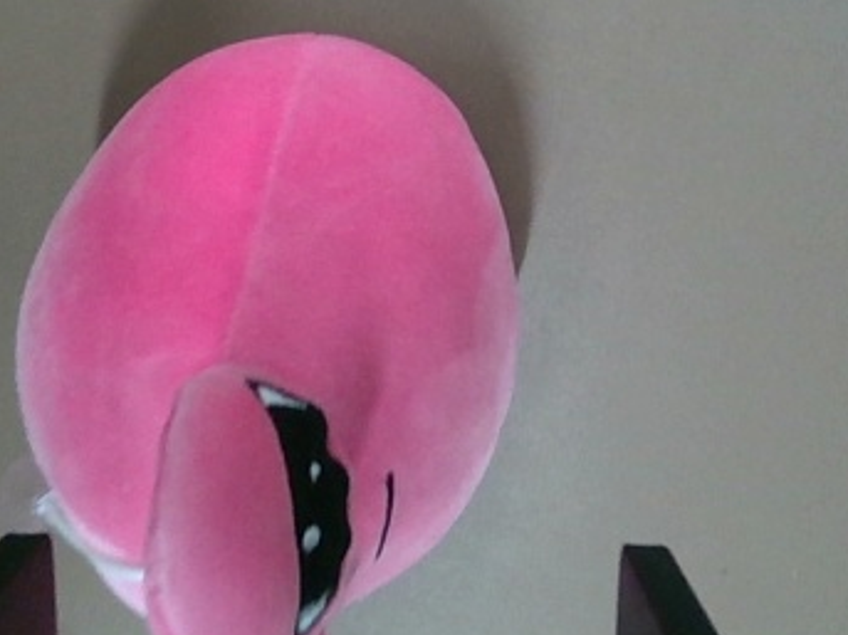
How far off is the pink toy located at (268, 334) from whoever took this picture? Reply in plain English. Looks like 21.5 centimetres.
Give the two-axis move, ignoring depth, that centers the gripper on the pink toy. Reply in plain English. 1.9 centimetres to the left and 3.6 centimetres up should do it.
